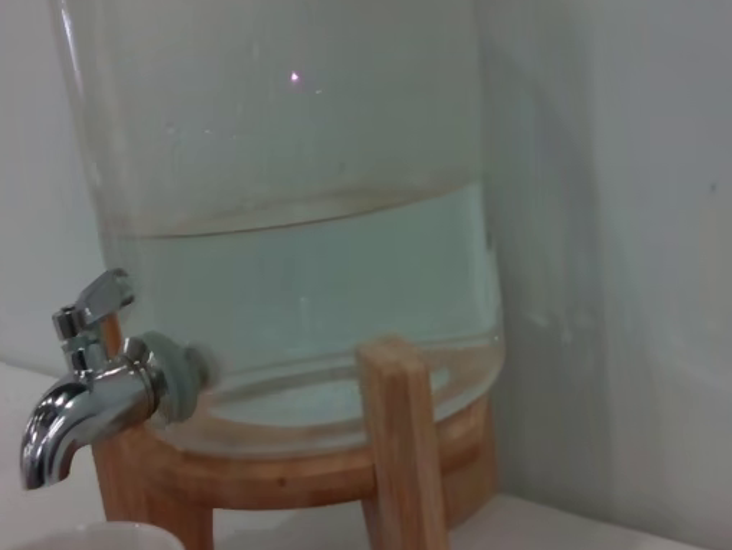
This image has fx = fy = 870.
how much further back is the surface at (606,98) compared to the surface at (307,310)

About 7.9 cm.

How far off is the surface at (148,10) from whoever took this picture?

About 27.4 cm.

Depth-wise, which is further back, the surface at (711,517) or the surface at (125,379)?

The surface at (711,517).

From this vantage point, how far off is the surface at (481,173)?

About 31.6 cm.

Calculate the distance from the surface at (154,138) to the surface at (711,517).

About 29.3 cm.

